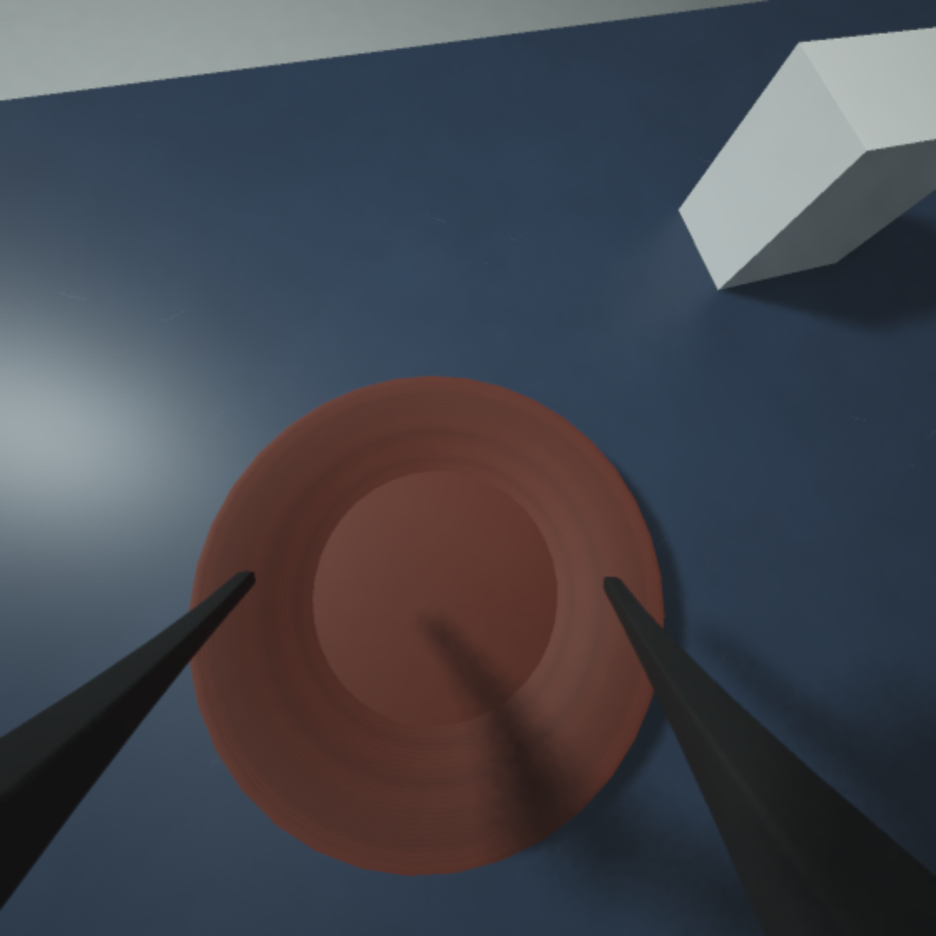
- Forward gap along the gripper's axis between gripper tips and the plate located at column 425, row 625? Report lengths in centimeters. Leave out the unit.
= 4.3
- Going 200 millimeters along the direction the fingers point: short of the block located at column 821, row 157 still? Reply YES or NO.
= NO
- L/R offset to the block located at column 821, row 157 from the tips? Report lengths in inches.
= right by 6.7
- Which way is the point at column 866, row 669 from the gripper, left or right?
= right
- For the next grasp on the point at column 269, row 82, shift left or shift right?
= left
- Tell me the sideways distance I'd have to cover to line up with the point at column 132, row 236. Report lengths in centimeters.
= left by 16.8
